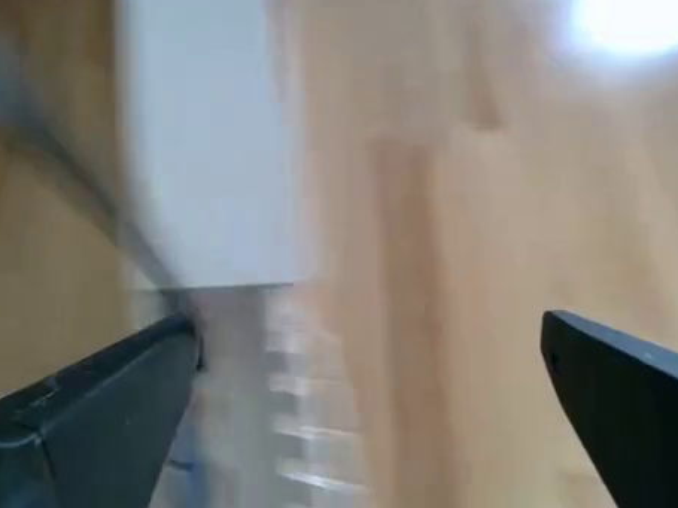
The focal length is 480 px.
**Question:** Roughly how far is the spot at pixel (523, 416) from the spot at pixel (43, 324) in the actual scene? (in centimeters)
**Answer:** Best guess: 20.0 cm.

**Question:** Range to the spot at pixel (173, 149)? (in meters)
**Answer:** I'd say 0.194 m.

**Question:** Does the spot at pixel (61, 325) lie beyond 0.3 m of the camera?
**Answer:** Nope

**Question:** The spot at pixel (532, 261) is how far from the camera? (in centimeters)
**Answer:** Its depth is about 25.4 cm.

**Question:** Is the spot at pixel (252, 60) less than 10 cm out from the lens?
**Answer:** Nope

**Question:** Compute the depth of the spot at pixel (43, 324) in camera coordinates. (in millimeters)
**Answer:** 157 mm from the camera.

